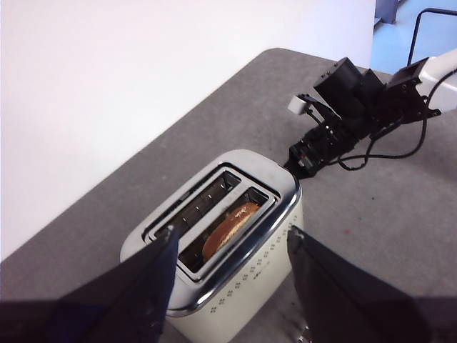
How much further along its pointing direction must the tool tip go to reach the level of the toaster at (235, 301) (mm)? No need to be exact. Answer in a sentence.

Measured along the approach axis, the fingertips are short of the toaster at (235, 301) by 230 millimetres.

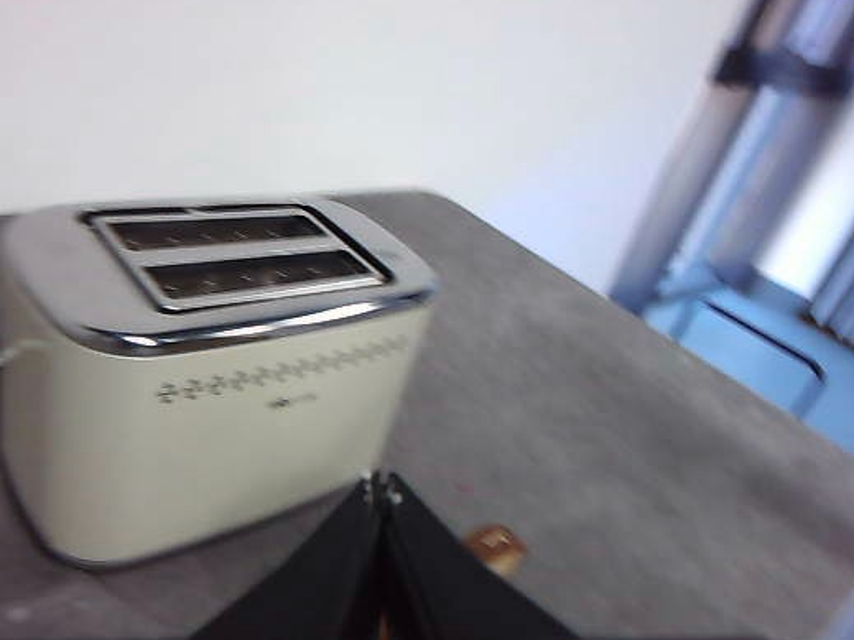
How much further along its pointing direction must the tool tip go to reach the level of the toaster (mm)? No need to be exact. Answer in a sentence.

Measured along the approach axis, the fingertips are short of the toaster by 257 millimetres.

